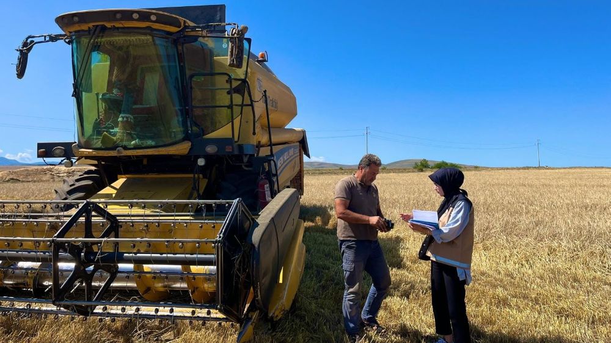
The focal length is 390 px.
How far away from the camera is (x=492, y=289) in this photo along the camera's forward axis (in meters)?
4.16

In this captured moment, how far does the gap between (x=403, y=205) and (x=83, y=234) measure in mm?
8268

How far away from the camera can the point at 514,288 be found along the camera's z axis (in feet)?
13.8

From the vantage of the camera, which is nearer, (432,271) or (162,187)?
(432,271)

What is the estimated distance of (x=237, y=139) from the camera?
4457 mm

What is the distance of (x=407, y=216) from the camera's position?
126 inches

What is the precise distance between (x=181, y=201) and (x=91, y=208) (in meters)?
0.69

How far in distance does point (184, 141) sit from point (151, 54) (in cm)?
101

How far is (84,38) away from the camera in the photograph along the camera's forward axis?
415cm

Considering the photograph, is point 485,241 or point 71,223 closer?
point 71,223

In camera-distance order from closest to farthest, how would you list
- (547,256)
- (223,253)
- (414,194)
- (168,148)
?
(223,253) < (168,148) < (547,256) < (414,194)

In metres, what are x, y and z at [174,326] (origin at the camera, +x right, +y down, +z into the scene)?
(-1.04, 1.23, 3.06)

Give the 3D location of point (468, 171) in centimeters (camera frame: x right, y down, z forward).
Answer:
(1765, 3, 4178)

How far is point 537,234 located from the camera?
6258 mm

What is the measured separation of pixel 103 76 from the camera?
14.1 feet

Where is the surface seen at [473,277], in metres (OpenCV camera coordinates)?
(1.99, 1.26, 4.58)

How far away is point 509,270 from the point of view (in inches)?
190

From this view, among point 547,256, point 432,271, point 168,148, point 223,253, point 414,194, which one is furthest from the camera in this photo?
point 414,194

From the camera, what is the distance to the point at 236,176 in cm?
502

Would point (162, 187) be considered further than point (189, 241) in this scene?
Yes

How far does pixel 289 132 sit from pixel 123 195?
4.30 meters

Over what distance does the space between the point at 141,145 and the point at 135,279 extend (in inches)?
74.4

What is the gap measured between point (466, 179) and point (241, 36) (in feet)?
82.2
